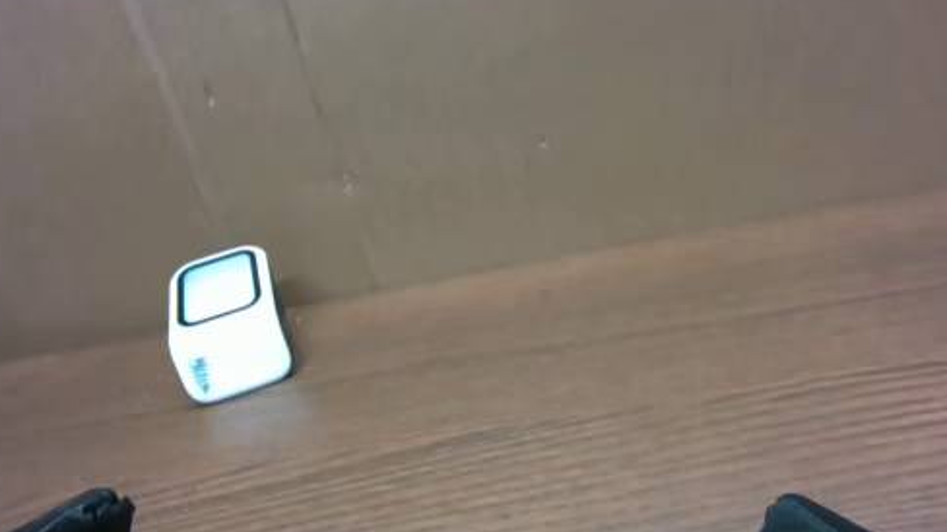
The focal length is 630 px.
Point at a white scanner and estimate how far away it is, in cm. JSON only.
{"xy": [228, 327], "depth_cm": 50.9}
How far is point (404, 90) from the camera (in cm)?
56.8
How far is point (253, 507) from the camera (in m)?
0.395
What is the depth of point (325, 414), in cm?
47.2
